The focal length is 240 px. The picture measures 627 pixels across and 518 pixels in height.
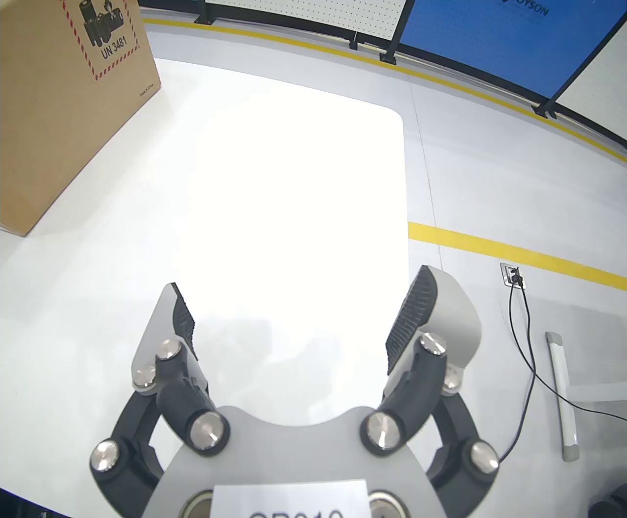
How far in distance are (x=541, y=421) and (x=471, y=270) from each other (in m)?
0.541

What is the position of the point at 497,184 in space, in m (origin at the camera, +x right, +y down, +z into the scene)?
(1.111, -0.486, 1.273)

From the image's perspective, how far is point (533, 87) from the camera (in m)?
1.718

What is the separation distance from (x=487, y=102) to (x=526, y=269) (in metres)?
1.584

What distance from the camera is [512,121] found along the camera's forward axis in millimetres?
1638

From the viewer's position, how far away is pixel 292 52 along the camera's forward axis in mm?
1624

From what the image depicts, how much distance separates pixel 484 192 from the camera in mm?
1229

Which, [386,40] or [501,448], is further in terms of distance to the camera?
[386,40]

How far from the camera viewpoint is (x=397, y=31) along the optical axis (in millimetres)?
1601

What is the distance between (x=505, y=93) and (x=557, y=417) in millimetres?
2461

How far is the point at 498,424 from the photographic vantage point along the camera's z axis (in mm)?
708

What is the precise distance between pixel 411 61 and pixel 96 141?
247.4 centimetres

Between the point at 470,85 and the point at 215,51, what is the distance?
2.031m

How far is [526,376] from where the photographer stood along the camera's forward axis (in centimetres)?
78.4

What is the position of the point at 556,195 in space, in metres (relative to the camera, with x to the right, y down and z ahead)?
(1.547, -0.460, 1.309)

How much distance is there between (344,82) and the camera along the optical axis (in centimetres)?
154.8

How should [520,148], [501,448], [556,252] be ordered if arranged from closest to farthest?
1. [501,448]
2. [556,252]
3. [520,148]

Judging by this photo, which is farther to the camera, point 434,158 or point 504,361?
point 434,158

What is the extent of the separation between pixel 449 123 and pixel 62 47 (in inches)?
76.15

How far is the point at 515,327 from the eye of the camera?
0.861 meters

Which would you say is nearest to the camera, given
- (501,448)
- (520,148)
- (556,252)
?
(501,448)

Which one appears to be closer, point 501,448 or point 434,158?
point 501,448

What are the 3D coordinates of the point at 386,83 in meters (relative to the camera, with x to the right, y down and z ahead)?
(0.607, -1.351, 1.615)
